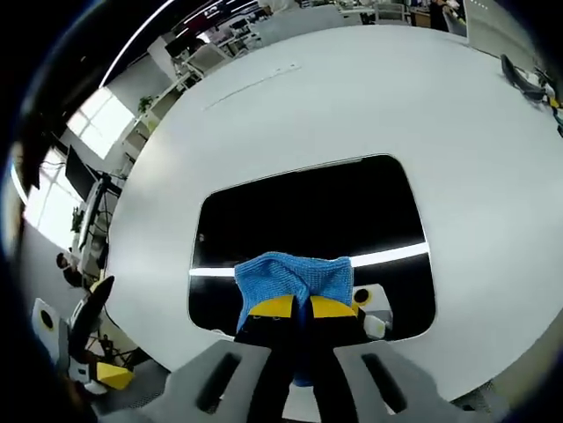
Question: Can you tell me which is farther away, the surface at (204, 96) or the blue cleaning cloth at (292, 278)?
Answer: surface at (204, 96)

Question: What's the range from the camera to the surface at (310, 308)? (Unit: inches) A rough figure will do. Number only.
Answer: 4

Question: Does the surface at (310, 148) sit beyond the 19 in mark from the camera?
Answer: No.

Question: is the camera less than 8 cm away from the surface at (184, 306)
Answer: No.

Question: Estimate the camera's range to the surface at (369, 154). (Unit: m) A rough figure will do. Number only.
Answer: 0.17

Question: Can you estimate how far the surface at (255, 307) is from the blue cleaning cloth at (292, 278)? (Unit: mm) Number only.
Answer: 30

